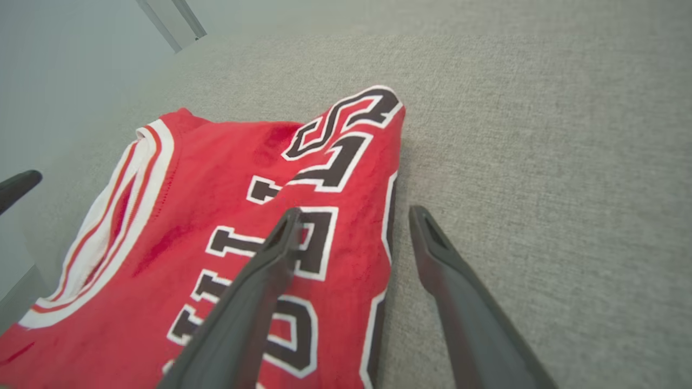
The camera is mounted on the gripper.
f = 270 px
### What's the distance from my viewpoint to the surface at (641, 119)? Measure in m.
0.113

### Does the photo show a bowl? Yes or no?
No.

### i need the depth for the surface at (612, 158)
Measure in m.
0.108

### camera to the surface at (191, 59) longer than camera to the red jersey at (215, 178)? Yes or no?
Yes.

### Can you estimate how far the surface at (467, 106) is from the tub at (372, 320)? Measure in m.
No tub in view.

